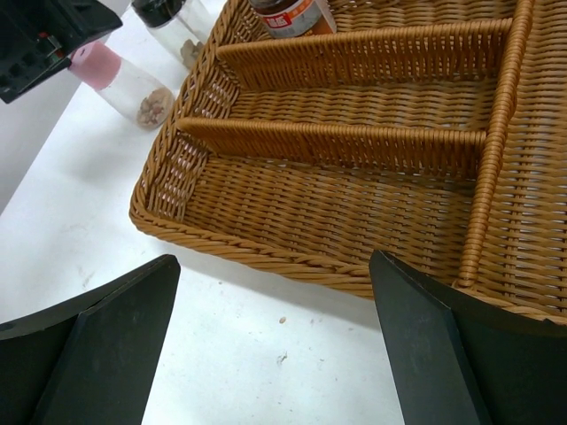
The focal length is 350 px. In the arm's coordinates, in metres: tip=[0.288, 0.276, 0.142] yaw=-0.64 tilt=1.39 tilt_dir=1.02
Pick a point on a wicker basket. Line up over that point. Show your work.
Wicker basket: at (306, 221)
Going straight down, the gripper lands at: (355, 315)
Offset right in the picture ≈ -0.028 m
Offset up in the picture ≈ 0.075 m
Picture right, in the arm's axes = (cos(yaw), sin(yaw)) = (cos(-0.64), sin(-0.64)) = (0.802, -0.597)
Picture up, in the arm's axes = (-sin(yaw), cos(yaw)) = (0.597, 0.802)
Move = offset right × picture right + offset up × picture up = -0.028 × (0.802, -0.597) + 0.075 × (0.597, 0.802) = (0.022, 0.077) m
Goal = tip + move = (0.288, 0.276) + (0.022, 0.077) = (0.310, 0.353) m
Distance to move = √(0.022² + 0.077²) = 0.080 m
Lined up before the move (within 0.02 m)? 0.080 ≥ 0.02, so no
